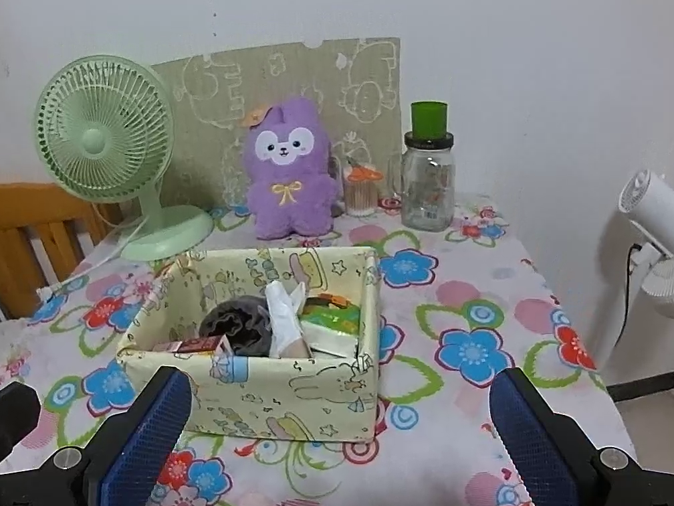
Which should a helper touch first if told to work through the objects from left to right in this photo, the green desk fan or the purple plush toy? the green desk fan
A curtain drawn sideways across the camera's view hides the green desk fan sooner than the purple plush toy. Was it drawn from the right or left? left
